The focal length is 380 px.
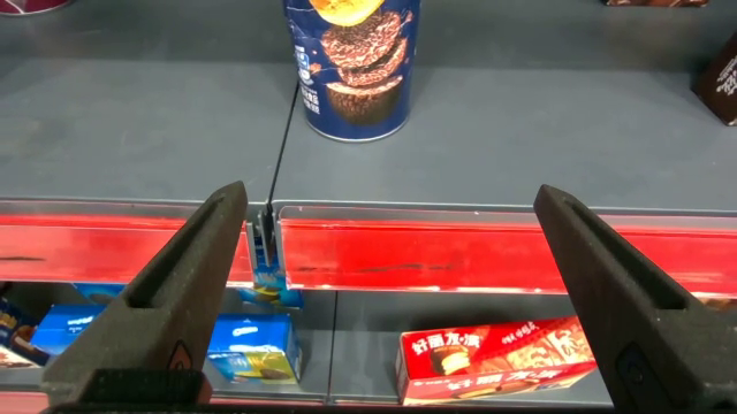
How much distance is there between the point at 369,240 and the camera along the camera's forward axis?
19.5 centimetres

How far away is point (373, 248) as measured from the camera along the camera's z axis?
0.197 metres

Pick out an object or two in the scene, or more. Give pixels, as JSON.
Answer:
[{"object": "red rail", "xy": [461, 253]}]
